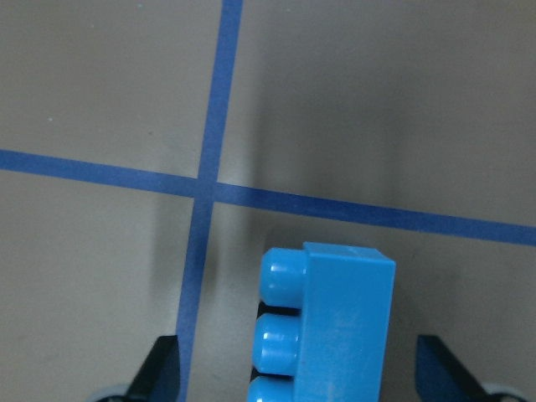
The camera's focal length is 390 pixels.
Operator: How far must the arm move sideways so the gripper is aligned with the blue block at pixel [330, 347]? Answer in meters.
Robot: 0.014 m right.
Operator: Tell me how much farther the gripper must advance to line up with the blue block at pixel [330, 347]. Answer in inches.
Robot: 0.4 in.
